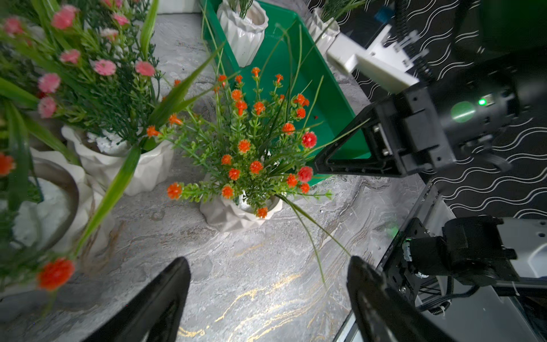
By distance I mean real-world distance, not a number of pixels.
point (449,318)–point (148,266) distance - 55.5 cm
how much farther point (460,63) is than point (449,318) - 8.2 cm
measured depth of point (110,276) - 18.5 cm
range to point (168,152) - 19.5 cm
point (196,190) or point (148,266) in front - Point (196,190)
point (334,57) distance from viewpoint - 19.6 cm
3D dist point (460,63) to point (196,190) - 66.1 cm
